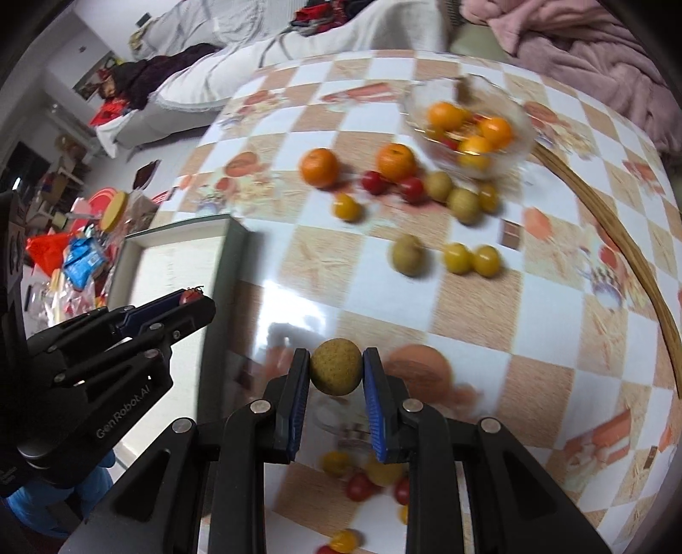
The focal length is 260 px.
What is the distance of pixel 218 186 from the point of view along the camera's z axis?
28.8cm

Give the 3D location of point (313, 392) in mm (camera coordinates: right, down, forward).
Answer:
(-16, 77, 188)

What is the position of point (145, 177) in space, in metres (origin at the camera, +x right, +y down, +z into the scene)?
(-1.419, -0.851, 1.450)

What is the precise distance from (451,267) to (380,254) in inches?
2.25

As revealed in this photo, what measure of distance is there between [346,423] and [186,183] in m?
0.368

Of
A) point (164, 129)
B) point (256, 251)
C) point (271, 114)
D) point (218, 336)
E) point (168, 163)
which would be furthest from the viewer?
point (168, 163)

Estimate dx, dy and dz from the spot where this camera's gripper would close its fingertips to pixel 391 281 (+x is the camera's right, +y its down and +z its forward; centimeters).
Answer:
(4.1, -4.4, 6.6)

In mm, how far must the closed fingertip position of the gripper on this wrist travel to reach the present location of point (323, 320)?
75

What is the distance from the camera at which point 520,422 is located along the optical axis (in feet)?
0.448

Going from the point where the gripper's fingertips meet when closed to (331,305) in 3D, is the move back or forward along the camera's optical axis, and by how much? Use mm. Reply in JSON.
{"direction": "forward", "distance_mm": 74}

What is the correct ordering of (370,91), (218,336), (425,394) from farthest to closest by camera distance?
(370,91)
(218,336)
(425,394)

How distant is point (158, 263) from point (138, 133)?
2060 mm

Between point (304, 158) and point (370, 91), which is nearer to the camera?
point (304, 158)

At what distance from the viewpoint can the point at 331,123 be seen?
0.873 ft

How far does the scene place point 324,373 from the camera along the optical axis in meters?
0.106

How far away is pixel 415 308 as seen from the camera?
0.185 meters

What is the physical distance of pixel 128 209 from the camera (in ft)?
1.437

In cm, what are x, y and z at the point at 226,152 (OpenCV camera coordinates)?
(-15.1, -19.3, 30.8)

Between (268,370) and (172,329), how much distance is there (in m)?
0.098

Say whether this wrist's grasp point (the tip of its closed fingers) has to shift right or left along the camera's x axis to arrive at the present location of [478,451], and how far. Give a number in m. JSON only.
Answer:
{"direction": "right", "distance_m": 0.038}

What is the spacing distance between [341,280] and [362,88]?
0.909 ft

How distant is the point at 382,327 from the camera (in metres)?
0.187

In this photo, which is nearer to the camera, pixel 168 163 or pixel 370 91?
pixel 370 91

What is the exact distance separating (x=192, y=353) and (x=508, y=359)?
0.274 metres

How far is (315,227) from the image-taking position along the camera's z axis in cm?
22.9

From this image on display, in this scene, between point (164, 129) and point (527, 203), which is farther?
point (164, 129)

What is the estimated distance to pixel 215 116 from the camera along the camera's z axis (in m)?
1.010
